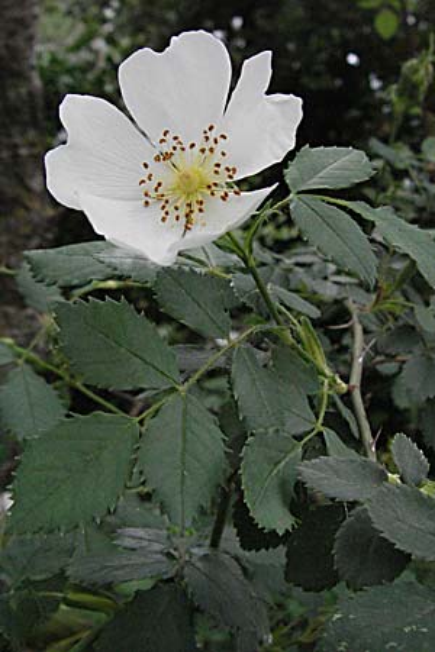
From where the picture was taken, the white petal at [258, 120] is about 0.262 meters away.
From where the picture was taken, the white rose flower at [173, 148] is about 0.281 meters away.
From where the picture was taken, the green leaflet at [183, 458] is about 0.246 meters away.
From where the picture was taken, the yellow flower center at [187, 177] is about 0.283 meters away.
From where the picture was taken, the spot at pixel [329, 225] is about 0.262 meters away.
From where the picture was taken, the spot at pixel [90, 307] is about 0.256 meters away.
